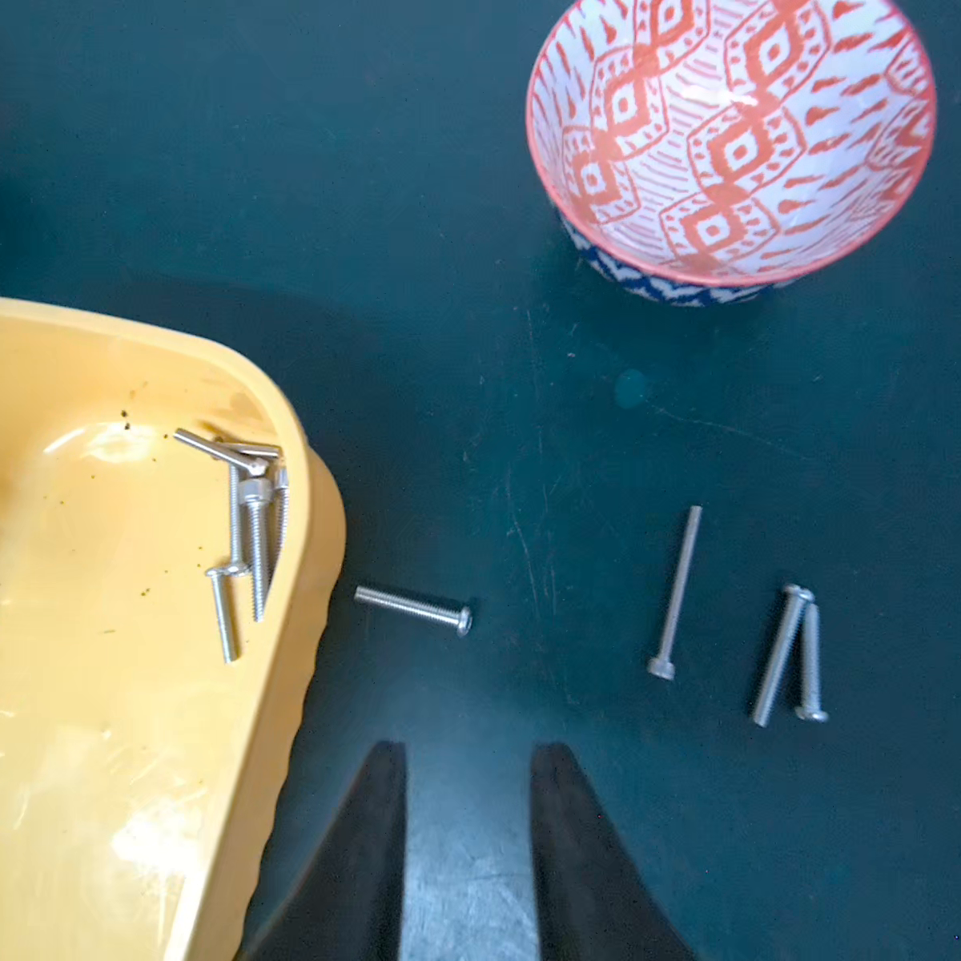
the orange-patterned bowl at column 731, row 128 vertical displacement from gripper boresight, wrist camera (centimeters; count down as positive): -11
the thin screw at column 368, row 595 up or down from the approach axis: down
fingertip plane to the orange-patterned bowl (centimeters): 18
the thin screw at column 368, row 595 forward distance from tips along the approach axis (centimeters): 10
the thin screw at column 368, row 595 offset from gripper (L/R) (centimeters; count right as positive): -3
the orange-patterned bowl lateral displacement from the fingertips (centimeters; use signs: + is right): +11
